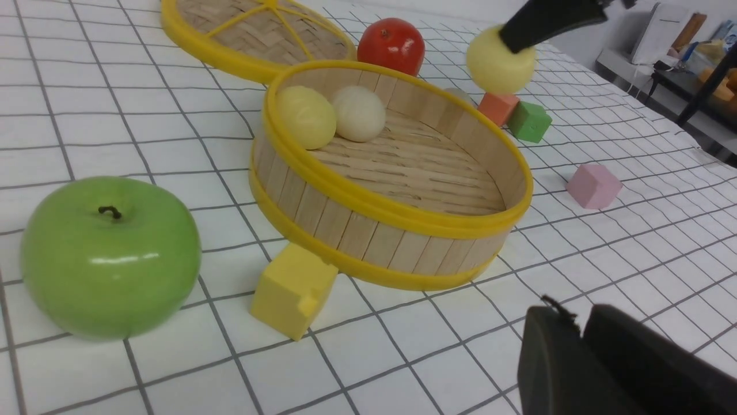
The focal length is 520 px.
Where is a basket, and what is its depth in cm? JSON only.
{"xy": [405, 208], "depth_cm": 31.6}
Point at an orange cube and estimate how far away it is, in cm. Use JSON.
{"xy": [497, 105], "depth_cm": 62.0}
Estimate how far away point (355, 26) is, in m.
0.74
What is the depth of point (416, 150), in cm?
46.1
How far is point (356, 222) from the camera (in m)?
0.33
